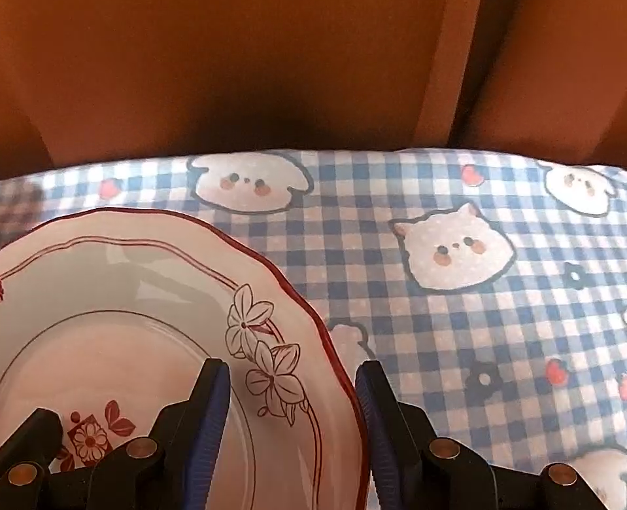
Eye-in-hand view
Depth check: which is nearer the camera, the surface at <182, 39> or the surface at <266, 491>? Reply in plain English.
the surface at <266, 491>
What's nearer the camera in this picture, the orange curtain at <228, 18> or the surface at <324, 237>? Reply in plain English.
Closer: the orange curtain at <228, 18>
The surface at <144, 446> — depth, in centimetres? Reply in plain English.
Maybe 7.2 cm.
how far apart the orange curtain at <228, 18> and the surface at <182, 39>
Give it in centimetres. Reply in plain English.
Best guess: 4.0 cm.
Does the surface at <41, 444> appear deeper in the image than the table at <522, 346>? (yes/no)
No
